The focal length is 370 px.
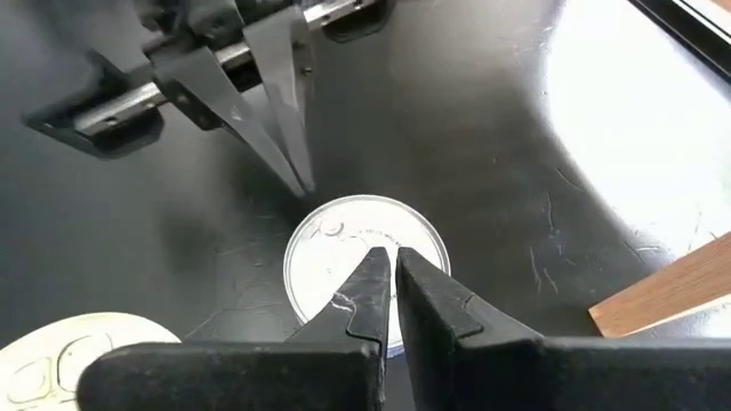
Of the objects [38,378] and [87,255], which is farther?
[87,255]

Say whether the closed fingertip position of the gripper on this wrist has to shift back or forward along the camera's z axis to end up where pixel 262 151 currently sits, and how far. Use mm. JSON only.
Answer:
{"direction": "forward", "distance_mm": 66}

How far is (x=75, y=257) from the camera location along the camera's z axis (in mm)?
222

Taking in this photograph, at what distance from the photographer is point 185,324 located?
0.204 meters

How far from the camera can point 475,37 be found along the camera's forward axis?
1.222 feet

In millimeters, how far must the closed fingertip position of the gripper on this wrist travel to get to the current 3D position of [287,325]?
122

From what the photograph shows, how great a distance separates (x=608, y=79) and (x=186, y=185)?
0.376 m

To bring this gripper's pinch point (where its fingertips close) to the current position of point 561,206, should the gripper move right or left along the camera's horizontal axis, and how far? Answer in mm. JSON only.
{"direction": "right", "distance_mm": 130}

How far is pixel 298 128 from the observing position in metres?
0.178

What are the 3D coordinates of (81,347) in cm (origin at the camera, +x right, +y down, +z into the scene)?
(-9.9, 5.1, 12.9)

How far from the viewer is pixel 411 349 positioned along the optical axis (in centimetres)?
8.7

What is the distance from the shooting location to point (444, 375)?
63 millimetres

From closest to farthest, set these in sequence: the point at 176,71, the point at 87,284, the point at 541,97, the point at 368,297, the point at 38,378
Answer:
the point at 368,297 < the point at 38,378 < the point at 176,71 < the point at 87,284 < the point at 541,97

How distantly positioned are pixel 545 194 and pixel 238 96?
0.216 metres

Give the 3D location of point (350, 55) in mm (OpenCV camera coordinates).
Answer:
(-12, -138, 346)

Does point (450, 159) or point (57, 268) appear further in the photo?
point (450, 159)

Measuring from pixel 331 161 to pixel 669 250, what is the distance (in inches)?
9.36

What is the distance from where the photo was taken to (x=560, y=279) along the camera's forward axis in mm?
231

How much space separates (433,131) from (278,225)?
143mm

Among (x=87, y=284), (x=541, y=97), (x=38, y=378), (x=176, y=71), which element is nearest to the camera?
(x=38, y=378)

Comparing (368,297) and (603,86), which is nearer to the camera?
(368,297)

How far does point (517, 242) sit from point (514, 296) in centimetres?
3.8

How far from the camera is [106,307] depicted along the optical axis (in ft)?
0.680

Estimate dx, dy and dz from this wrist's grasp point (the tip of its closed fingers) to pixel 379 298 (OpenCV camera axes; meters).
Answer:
(-0.007, 0.000, -0.036)

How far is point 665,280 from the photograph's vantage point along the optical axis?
168mm

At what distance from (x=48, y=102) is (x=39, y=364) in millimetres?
106

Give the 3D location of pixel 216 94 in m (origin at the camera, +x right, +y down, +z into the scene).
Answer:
(-0.067, -0.050, 0.170)
